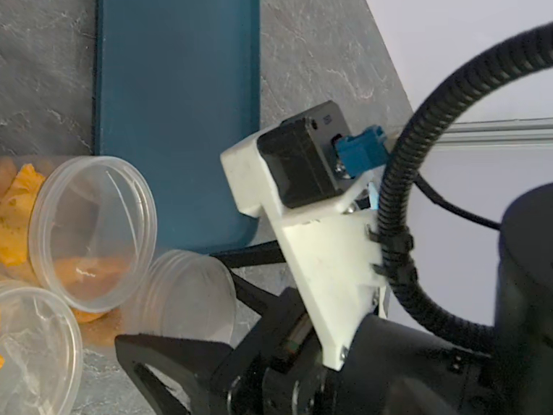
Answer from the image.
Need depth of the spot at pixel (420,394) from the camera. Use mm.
104
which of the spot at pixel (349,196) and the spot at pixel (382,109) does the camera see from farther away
spot at pixel (382,109)
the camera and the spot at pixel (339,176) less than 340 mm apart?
Yes.
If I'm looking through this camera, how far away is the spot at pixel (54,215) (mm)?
181
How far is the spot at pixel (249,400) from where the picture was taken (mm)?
206
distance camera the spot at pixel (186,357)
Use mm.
204
